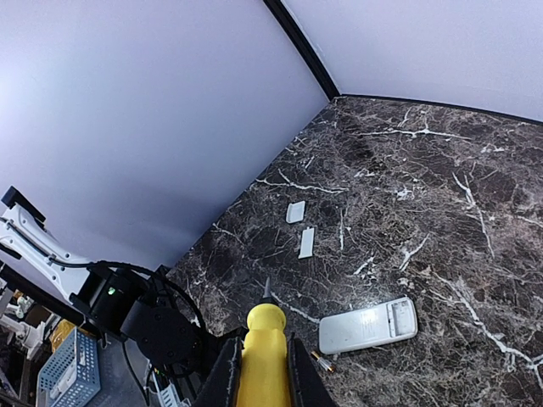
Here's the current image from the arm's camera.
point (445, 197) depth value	39.6 centimeters.
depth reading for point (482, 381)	21.5 centimeters.
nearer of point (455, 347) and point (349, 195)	Point (455, 347).
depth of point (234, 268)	59.0 centimeters.
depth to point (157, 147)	66.5 centimeters.
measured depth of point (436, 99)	54.8 centimeters.
